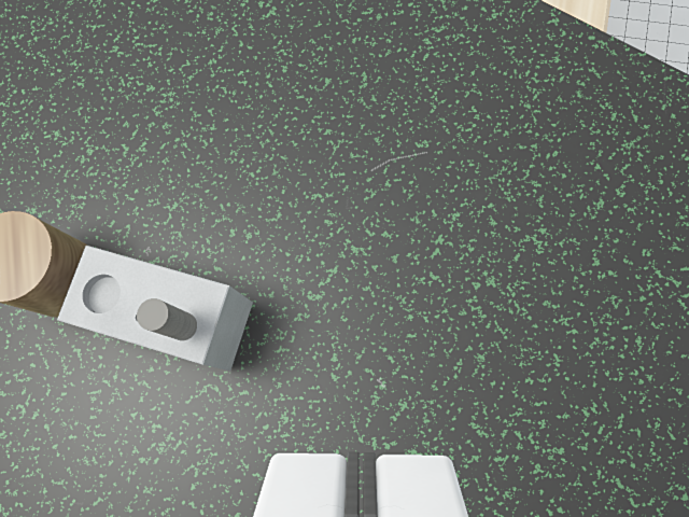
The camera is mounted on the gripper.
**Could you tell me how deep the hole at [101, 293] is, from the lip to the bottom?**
0.005 meters.

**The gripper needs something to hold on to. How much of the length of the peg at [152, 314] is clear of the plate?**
0.031 meters.

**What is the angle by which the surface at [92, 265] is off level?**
0 degrees.

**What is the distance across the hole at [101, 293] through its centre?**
0.016 meters.

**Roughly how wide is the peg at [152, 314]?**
0.011 meters.

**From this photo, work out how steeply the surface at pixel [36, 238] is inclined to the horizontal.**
0 degrees.

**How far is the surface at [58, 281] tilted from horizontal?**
90 degrees.

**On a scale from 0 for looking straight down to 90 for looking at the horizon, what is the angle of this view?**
15 degrees.

